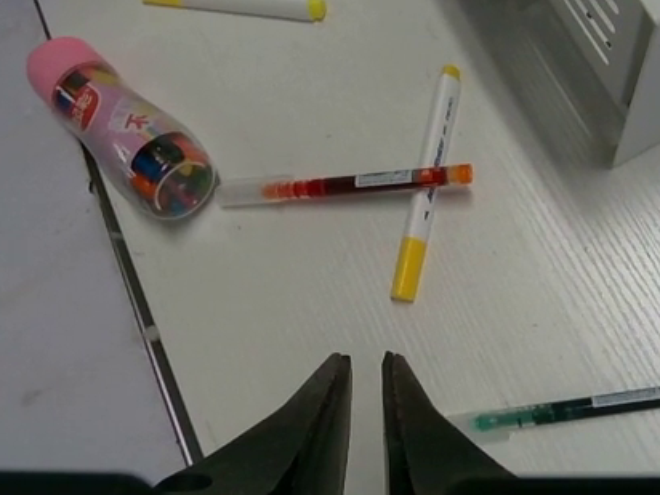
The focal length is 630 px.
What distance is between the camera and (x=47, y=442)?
36.3 centimetres

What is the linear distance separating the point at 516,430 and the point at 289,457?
0.224 m

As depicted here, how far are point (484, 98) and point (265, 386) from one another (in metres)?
0.187

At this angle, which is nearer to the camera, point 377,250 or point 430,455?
point 430,455

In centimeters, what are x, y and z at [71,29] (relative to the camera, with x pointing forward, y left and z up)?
(42.6, 16.3, 13.7)

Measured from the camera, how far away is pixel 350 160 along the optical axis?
34.0 cm

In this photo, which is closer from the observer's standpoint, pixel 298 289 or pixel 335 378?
pixel 335 378

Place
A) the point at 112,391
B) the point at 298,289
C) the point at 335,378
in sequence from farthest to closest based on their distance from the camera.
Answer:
the point at 112,391 → the point at 298,289 → the point at 335,378

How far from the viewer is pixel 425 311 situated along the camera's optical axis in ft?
1.011

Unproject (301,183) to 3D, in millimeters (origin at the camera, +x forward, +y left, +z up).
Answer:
(334, 14, 33)

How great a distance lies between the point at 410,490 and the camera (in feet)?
0.234

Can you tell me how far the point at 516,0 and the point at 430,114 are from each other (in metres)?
0.074

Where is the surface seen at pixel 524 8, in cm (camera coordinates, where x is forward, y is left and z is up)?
(32.6, -10.1, 12.3)

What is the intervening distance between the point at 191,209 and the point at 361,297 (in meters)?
0.107

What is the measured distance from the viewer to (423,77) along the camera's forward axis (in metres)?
0.337

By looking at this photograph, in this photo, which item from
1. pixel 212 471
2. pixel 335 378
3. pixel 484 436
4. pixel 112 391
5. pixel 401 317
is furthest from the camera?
pixel 112 391

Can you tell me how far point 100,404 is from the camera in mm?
356

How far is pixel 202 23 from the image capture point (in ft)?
1.288

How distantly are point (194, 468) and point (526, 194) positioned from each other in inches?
10.05

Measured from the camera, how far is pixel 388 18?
352mm

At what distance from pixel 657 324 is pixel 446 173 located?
12.0 centimetres

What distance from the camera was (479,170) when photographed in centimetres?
31.5

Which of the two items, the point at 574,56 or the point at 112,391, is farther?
the point at 112,391
